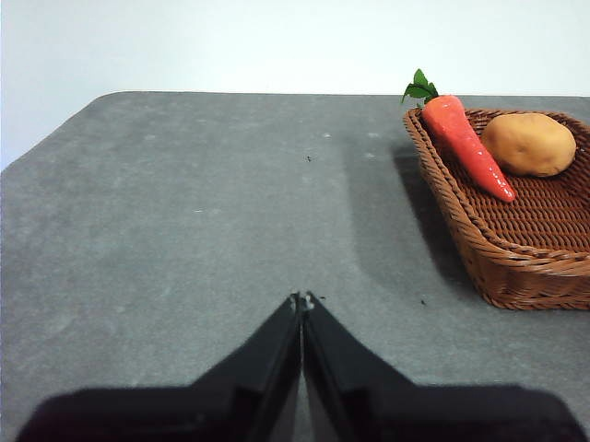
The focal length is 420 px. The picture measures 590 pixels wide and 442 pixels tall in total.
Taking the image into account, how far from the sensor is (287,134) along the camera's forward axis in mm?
556

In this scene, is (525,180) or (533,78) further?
(533,78)

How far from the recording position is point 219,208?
396 millimetres

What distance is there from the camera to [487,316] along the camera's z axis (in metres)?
0.29

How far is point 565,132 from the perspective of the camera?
41.7cm

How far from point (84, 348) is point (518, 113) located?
0.46 metres

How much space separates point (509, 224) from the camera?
1.212 feet

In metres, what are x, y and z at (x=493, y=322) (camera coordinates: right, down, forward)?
(0.129, 0.069, 0.285)

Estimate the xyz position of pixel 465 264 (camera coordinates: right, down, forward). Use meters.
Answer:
(0.123, 0.033, 0.317)

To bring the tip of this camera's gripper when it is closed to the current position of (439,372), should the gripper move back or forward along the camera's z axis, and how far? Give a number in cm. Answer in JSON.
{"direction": "forward", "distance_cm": 11.7}

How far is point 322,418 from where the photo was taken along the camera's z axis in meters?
0.09

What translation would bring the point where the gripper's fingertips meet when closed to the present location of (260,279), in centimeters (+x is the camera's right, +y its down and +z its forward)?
(-3.1, 1.7, 18.1)

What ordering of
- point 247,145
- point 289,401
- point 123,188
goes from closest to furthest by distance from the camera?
1. point 289,401
2. point 123,188
3. point 247,145

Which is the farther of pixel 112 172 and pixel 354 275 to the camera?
pixel 112 172

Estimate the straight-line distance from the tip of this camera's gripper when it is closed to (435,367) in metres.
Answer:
0.16

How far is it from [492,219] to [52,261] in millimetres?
367

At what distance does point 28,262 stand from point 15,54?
522 millimetres

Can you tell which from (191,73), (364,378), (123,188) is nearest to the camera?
(364,378)

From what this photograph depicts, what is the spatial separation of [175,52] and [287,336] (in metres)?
0.68

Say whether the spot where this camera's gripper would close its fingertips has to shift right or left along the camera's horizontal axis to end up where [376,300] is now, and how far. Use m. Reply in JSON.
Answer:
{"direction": "right", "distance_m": 0.053}

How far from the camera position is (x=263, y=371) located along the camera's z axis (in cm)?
8.4

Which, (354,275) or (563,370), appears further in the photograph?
(354,275)

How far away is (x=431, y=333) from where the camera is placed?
0.28 metres

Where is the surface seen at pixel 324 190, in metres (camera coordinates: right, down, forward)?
(0.023, -0.033, 0.433)

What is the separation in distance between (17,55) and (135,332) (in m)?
0.63

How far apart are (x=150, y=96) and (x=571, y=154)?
59.6 cm

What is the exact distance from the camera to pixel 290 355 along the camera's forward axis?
104mm
